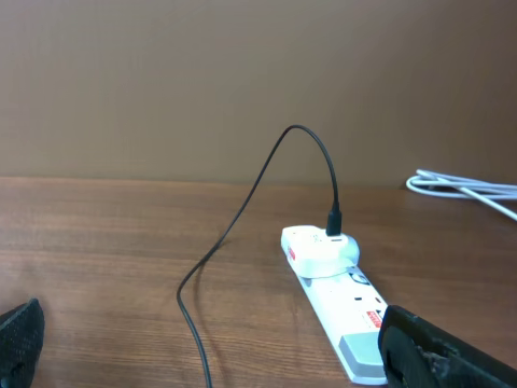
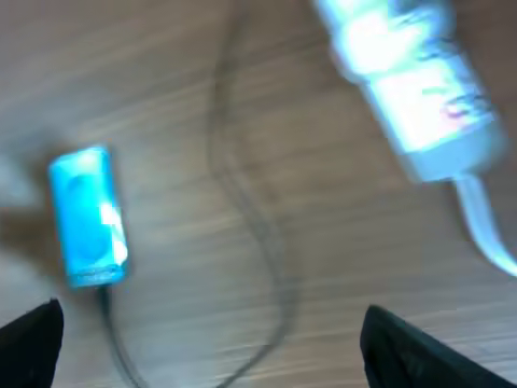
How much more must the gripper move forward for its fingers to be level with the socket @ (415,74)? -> For the fingertips to be even with the socket @ (415,74), the arm must advance 233 mm.
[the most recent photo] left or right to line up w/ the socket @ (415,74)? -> Horizontally, the socket @ (415,74) is offset from the gripper to the right.
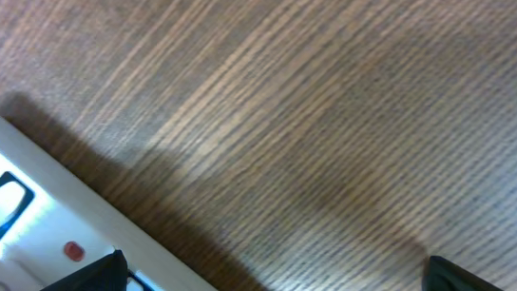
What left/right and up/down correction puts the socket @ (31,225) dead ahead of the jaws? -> The lateral and vertical move bringing the gripper in line with the socket @ (31,225) is 82 mm to the left and 7 mm up.
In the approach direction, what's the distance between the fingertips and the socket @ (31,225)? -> Projected onto the approach axis, the distance from the fingertips to the socket @ (31,225) comes to 12 mm.
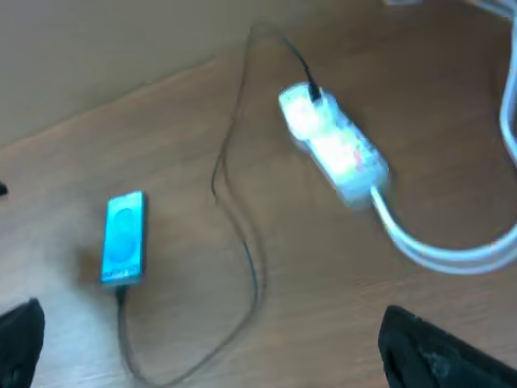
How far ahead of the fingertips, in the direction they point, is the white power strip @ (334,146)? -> The along-axis distance from the fingertips to the white power strip @ (334,146) works out to 391 mm.
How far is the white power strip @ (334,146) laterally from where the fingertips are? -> Seen from the wrist camera, the white power strip @ (334,146) is offset from the fingertips by 165 mm to the right.
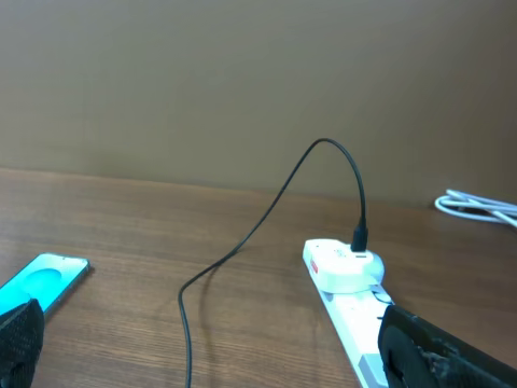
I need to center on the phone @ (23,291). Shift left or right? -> The phone @ (23,291) lies to the gripper's left.
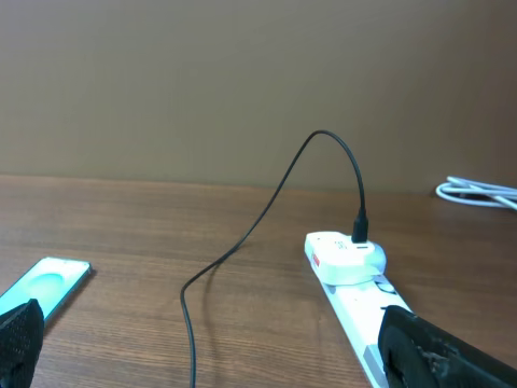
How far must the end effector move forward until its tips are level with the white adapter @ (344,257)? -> To be level with the white adapter @ (344,257), the gripper must still advance 219 mm.
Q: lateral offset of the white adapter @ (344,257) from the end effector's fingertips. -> The left/right displacement of the white adapter @ (344,257) relative to the tool tip is 130 mm to the right.
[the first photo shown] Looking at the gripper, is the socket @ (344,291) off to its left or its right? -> The side of the gripper that the socket @ (344,291) is on is the right.
